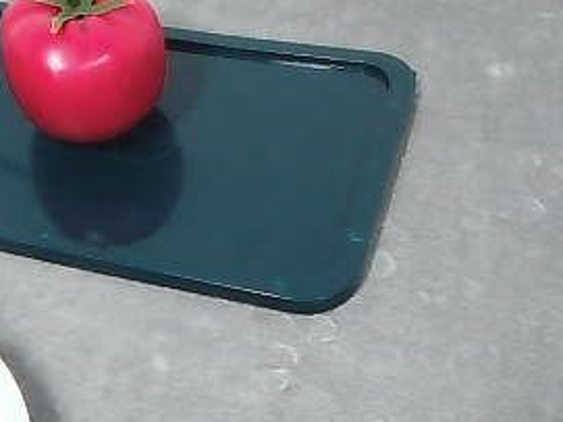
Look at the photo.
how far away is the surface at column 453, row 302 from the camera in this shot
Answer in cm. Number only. 39.2
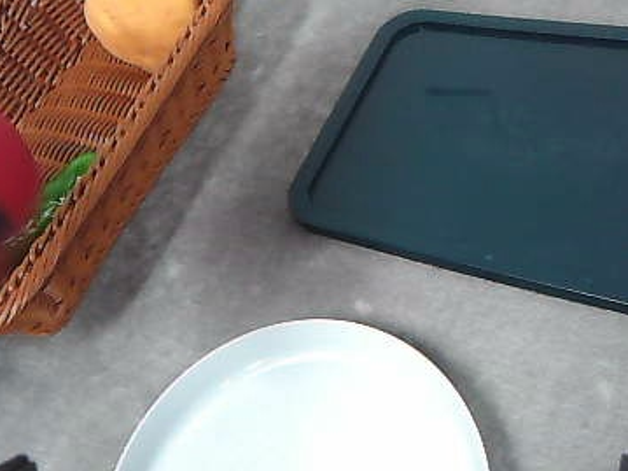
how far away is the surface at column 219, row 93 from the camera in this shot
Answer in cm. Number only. 53.1
